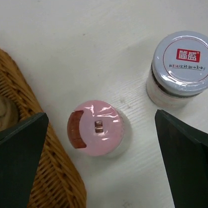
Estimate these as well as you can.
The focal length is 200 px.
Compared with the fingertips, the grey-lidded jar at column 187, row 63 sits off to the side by 78 millimetres right.
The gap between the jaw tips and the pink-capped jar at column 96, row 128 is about 18 millimetres.
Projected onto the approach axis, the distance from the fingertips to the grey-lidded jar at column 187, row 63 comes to 51 millimetres.
